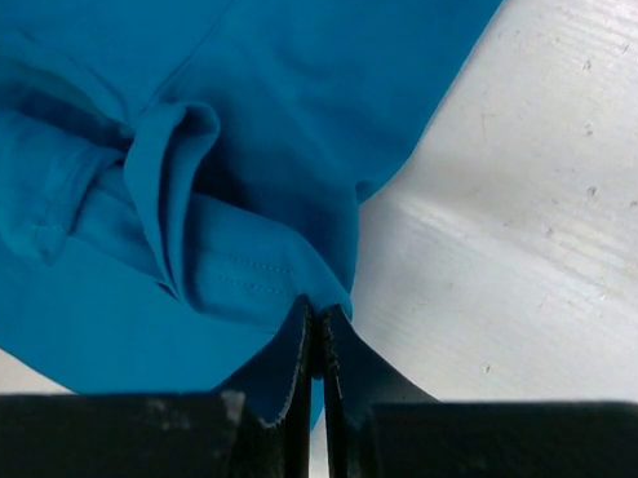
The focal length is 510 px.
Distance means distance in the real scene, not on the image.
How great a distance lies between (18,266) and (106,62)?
0.386 ft

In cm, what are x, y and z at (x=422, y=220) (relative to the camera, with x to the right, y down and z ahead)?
(3.9, -0.7, 19.2)

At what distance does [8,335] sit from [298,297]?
211 mm

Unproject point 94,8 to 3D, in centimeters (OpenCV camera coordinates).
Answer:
(-8.6, -8.9, 19.3)

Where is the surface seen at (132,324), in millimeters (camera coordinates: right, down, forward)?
(-86, 39, 235)

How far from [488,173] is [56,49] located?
0.581 ft

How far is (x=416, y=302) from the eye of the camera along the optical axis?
0.209m

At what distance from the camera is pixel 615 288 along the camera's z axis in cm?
17.9

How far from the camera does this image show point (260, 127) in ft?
0.614

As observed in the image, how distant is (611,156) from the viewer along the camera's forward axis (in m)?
0.161

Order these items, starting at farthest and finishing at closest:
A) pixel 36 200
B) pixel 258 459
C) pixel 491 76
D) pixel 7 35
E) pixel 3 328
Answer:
pixel 3 328
pixel 7 35
pixel 36 200
pixel 491 76
pixel 258 459

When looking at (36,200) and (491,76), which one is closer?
(491,76)

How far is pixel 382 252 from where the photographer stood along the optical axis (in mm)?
203

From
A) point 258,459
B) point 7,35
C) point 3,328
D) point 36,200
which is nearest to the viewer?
point 258,459

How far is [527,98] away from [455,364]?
0.113 metres

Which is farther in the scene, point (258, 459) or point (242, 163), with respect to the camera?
point (242, 163)

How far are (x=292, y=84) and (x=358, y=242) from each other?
2.63 inches

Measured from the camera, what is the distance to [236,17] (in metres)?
0.175

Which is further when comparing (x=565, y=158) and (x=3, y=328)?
(x=3, y=328)

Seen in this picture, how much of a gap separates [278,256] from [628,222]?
0.118 m

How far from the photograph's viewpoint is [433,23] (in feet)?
0.517

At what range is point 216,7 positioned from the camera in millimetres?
176

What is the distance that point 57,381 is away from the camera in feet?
0.906
